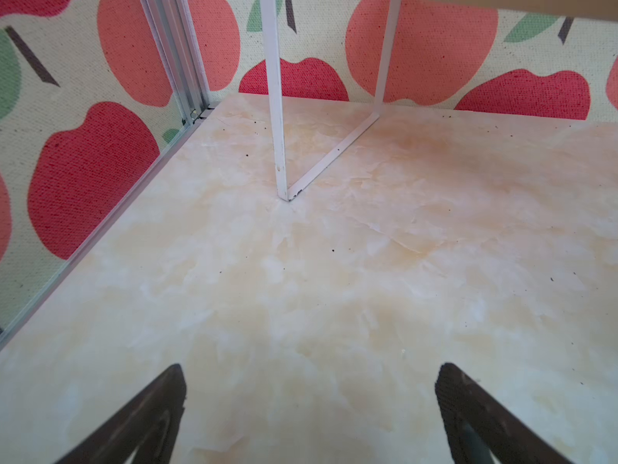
From the lens, the point at x=418, y=85 is about 37.2 cm away.
Looking through the camera, the point at x=45, y=216 is about 24.7 cm away.
Ranking the point at x=498, y=392 and the point at x=389, y=157 by depth, the farther comes out as the point at x=389, y=157.
The actual distance between the point at x=498, y=392 and the point at x=457, y=270 is close to 7.8 cm.
From the look of it, the point at x=197, y=144 is 31.9 cm from the camera.
